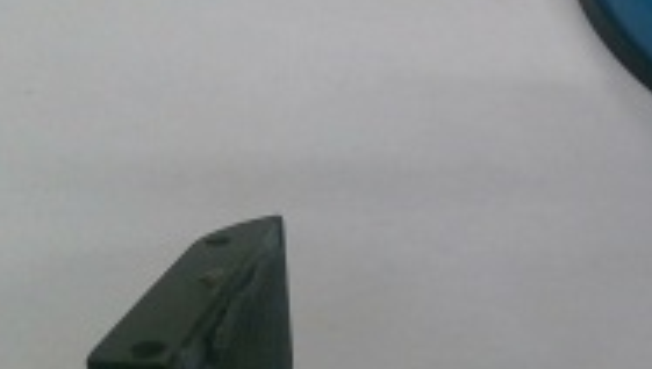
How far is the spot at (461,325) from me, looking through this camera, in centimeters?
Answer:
14.8
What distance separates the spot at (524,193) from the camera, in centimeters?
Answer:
17.2
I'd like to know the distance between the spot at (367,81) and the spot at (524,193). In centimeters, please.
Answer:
4.8
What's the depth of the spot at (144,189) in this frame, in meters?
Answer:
0.163
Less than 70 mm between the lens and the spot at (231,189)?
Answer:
nope
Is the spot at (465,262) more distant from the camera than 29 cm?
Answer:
nope
